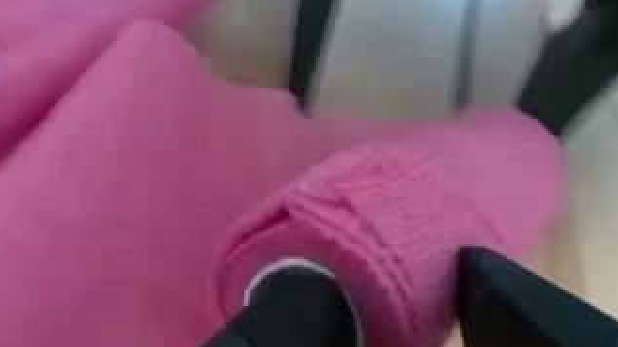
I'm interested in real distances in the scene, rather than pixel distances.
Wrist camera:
| the point at column 139, row 51 ↔ the point at column 492, row 131 distance | 8.8 cm |
| the point at column 597, row 346 ↔ the point at column 377, row 326 distance | 3.1 cm |
| the point at column 418, row 287 ↔ the point at column 258, row 293 distance | 2.3 cm |
| depth of the point at column 139, row 51 | 15.7 cm |
| camera depth of the point at column 418, row 287 | 8.9 cm |
| depth of the point at column 597, row 346 | 6.6 cm |
| the point at column 599, row 252 camera distance | 18.7 cm |
| the point at column 258, row 293/the point at column 492, row 131 farther from lens | the point at column 492, row 131 |
